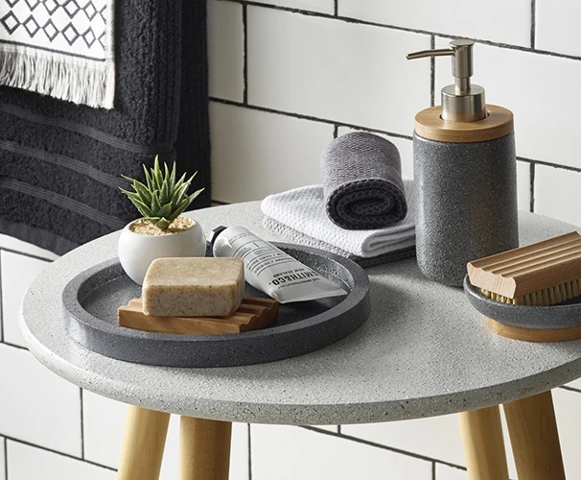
What's the range from the camera to the folded white towel at (x=326, y=232)?
About 1.40 meters from the camera.

The spot at (x=317, y=20) nearer to the lens than the wooden soap dish at (x=201, y=325)?
No.

From this vantage point, how far off is the soap dispenser?
Roughly 1.29 meters.

